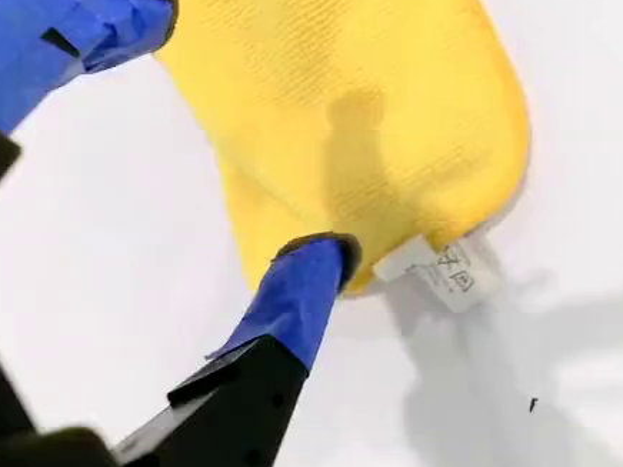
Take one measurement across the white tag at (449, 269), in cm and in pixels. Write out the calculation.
Real span ~ 3.7 cm
Endpoints: (398, 247), (495, 289)
Span in the image = sqrt((495 - 398)**2 + (289 - 247)**2) = 106 px
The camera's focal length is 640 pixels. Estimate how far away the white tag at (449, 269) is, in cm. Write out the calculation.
Distance from the camera = focal length * real span / span in the image = 640 * 3.7 / 106 = 22.3 cm
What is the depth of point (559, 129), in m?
0.214
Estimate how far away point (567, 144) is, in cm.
21.3
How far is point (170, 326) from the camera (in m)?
0.296
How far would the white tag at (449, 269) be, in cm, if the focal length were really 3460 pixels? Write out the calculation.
Distance from the camera = focal length * real span / span in the image = 3460 * 3.7 / 106 = 120.8 cm
